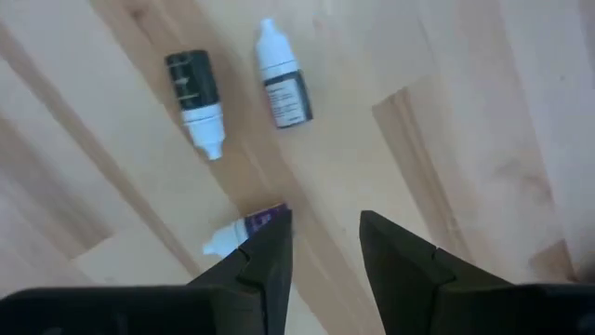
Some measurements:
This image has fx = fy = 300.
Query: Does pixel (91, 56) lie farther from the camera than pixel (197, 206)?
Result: no
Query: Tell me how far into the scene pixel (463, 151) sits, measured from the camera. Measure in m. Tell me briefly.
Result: 0.180 meters.
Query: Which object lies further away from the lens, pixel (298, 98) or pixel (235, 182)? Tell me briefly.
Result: Farther: pixel (235, 182)
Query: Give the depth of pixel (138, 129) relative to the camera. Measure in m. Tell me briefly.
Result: 0.146 meters.
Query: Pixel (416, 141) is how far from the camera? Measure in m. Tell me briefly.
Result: Approximately 0.173 meters.
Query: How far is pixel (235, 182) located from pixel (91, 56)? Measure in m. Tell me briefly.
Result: Best guess: 0.087 meters.
